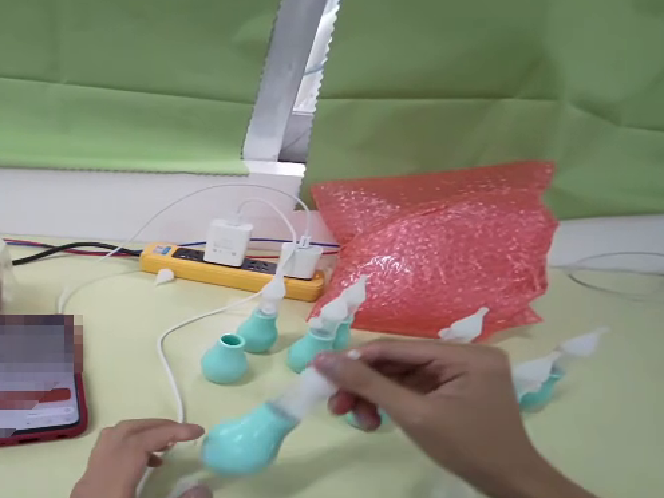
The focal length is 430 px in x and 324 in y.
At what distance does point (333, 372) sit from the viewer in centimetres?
19.0

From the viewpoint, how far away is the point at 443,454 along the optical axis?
17.5 cm

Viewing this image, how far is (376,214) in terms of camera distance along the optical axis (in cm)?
53.6

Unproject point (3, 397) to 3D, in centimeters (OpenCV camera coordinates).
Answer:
(-22.4, 13.2, 23.0)

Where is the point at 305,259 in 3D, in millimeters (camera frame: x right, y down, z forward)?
(-28, 14, 499)

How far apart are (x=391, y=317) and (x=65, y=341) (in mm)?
322

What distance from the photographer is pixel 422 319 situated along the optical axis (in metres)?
0.474

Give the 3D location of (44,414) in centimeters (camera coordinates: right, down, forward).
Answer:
(-18.8, 14.4, 22.7)

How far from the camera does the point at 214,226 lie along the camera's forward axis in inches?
18.50

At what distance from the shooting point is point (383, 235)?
50.2cm

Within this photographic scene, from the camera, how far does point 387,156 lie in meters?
0.606

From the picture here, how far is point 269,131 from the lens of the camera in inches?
24.26

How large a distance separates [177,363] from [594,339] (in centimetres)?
31.3

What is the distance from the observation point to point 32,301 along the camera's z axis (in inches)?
14.42
